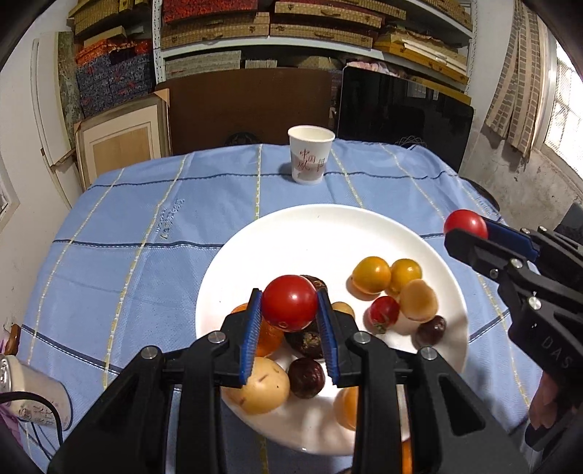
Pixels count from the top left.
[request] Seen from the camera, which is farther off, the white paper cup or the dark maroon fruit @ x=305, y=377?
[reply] The white paper cup
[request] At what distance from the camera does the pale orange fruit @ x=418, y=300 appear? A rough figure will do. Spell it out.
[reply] Sixteen centimetres
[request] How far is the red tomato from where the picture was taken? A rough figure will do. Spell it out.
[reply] Eleven centimetres
